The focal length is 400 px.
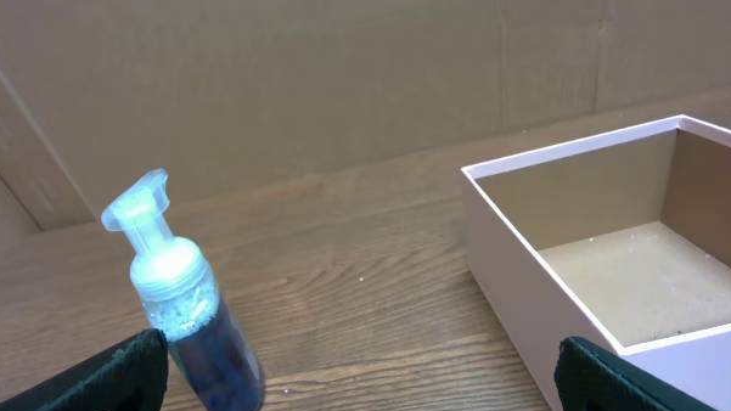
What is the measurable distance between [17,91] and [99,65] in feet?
0.40

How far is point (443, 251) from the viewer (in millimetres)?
389

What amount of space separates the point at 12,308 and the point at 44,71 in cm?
30.4

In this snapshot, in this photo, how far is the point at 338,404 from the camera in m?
0.27

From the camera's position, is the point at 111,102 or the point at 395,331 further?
the point at 111,102

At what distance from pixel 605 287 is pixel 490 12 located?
0.39m

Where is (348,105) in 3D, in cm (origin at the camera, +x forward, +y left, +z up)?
(57.3, 2.4, 14.5)

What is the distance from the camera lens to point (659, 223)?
35.5 cm

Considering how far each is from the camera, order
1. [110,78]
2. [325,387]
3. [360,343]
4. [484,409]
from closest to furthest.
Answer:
[484,409], [325,387], [360,343], [110,78]

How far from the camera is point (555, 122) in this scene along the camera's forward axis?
60.7 cm

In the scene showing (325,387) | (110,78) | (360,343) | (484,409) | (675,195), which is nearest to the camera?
(484,409)

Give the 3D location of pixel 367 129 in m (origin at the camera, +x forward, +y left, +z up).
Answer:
(0.593, -0.004, 0.113)

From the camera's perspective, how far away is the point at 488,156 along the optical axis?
0.55m

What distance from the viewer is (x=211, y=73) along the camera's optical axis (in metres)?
0.54

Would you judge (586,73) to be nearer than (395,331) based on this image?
No

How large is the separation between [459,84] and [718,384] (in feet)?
1.57

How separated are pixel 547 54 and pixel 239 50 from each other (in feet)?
1.41

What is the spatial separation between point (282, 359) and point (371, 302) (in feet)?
0.29

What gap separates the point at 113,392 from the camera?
0.07 meters

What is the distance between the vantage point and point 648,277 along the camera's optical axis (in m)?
0.31

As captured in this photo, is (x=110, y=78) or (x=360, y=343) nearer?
(x=360, y=343)

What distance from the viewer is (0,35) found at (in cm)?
49.7

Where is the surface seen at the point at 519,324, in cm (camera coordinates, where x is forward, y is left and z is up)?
(24.7, -9.8, -7.5)
